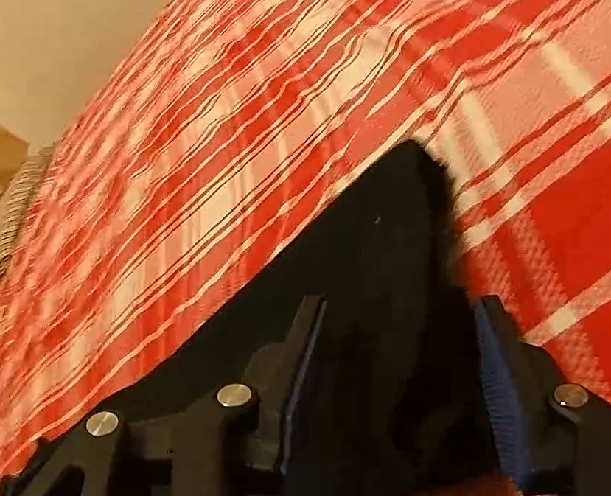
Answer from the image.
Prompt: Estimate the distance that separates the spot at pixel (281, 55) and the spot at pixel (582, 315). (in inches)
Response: About 16.3 in

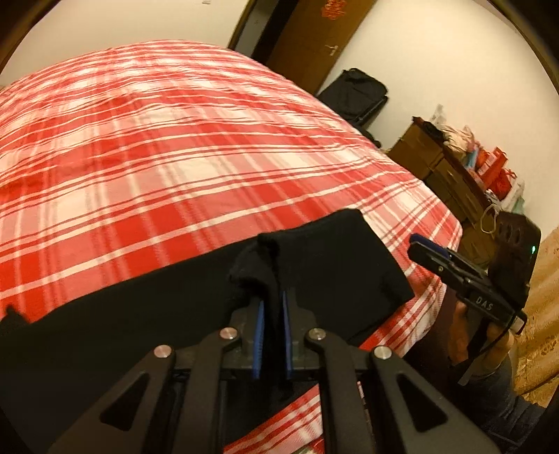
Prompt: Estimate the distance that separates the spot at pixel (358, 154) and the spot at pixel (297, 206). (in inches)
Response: About 11.1 in

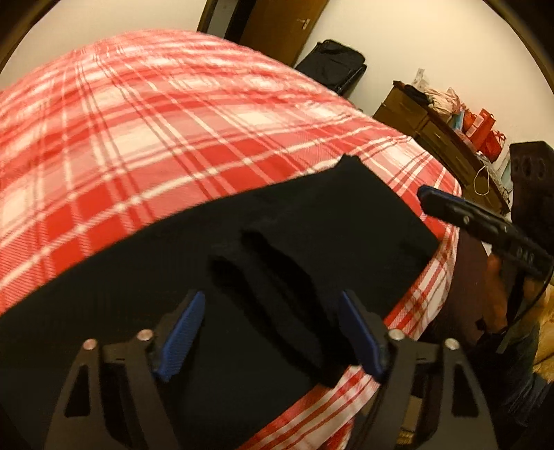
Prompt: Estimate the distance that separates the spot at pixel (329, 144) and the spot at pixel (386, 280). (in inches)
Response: About 7.9 in

